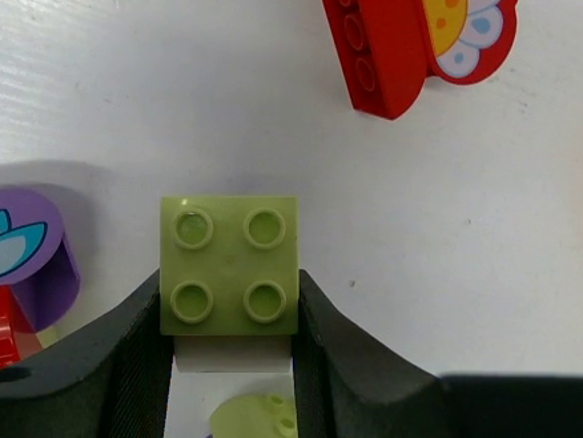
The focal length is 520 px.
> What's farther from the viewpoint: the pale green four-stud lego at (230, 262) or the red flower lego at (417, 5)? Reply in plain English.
The red flower lego, I'd say.
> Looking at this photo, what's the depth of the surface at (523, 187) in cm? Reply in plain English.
It's about 25.9 cm away.
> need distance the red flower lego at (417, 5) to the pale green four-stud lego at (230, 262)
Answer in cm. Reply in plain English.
Around 11.6 cm, point to point.
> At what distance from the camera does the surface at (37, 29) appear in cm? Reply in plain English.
Somewhere near 17.0 cm.
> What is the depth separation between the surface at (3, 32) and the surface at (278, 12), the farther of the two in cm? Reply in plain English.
by 2.8 cm
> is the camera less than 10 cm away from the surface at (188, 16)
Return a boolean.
false
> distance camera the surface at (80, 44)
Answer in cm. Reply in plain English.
Its depth is about 17.5 cm.
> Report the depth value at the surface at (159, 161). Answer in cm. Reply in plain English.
I'd estimate 19.7 cm.
